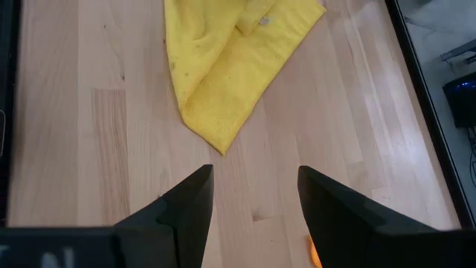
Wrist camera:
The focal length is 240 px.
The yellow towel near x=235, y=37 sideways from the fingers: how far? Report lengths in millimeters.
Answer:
About 14 millimeters left, I think.
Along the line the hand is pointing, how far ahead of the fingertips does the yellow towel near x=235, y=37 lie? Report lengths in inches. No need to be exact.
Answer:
Estimated 12 inches.
